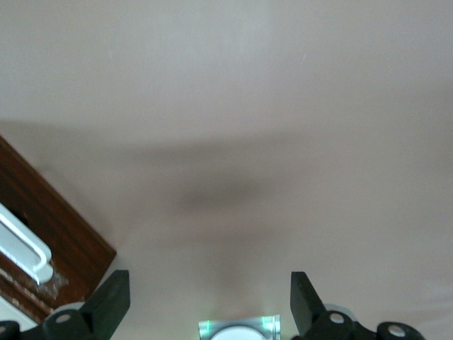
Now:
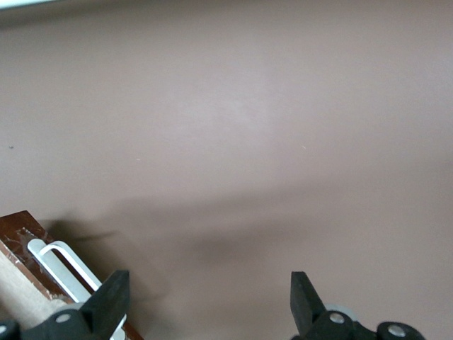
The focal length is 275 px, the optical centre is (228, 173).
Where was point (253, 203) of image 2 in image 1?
[240, 116]
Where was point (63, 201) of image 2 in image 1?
[18, 99]
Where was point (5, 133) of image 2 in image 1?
out of view
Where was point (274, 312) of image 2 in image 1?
[253, 230]
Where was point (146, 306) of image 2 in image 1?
[121, 219]
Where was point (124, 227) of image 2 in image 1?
[94, 135]
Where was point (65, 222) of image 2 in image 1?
[23, 125]
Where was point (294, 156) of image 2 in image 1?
[291, 62]
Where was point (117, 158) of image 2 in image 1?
[81, 49]
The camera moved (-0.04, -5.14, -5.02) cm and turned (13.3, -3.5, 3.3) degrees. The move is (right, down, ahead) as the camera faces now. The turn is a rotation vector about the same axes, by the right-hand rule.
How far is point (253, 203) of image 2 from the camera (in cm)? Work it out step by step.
Same point in image 1: (240, 116)
Lens distortion: small
Corrected for the turn = (240, 116) rotated by (-13.3, 3.5, -3.3) degrees = (255, 179)
Disparity in y = 179 - 203 = -24 px
Pixels from centre = 179 - 173 = 6 px
Depth = (focal length · move down - pixels from centre · move ahead) / disparity = (275 · (-5.14) - 6 · (-5.02)) / (-24) = (-1413.5 - (-30.12)) / (-24) = -1383.38 / (-24) = 57.6 cm
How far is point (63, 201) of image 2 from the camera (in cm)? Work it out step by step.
Same point in image 1: (18, 99)
Lens distortion: small
Corrected for the turn = (18, 99) rotated by (-13.3, 3.5, -3.3) degrees = (47, 177)
Disparity in y = 177 - 201 = -24 px
Pixels from centre = 177 - 173 = 4 px
Depth = (focal length · move down - pixels from centre · move ahead) / disparity = (275 · (-5.14) - 4 · (-5.02)) / (-24) = (-1413.5 - (-20.08)) / (-24) = -1393.42 / (-24) = 58.1 cm
